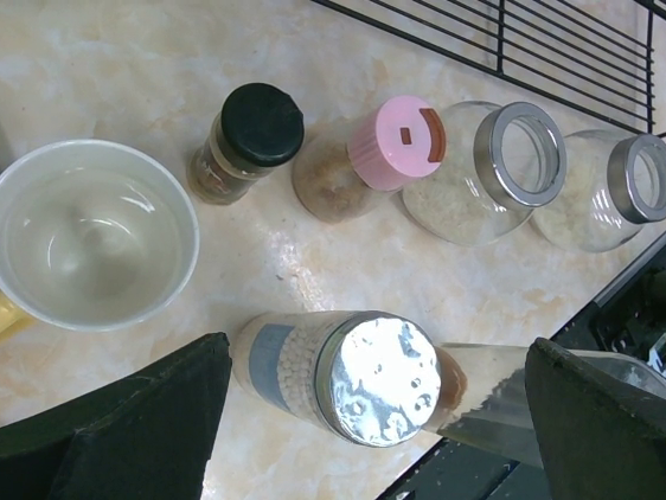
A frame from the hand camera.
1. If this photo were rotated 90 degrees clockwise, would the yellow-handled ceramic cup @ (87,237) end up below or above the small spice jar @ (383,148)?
above
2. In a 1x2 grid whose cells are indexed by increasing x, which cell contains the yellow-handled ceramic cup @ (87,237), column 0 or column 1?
column 0
